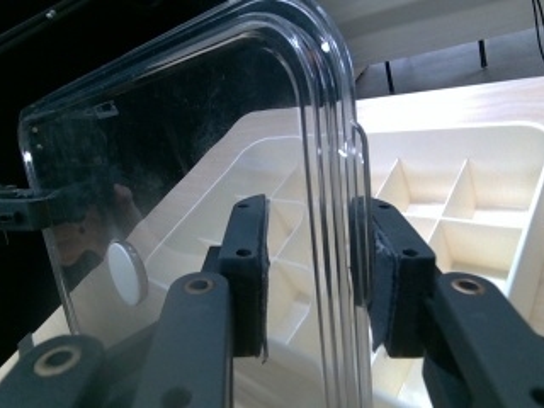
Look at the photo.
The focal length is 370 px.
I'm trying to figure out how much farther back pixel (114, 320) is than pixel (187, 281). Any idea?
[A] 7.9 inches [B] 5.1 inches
[A]
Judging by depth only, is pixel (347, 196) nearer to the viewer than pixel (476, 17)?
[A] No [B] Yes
[B]
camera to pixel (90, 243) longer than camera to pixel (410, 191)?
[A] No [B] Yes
[A]
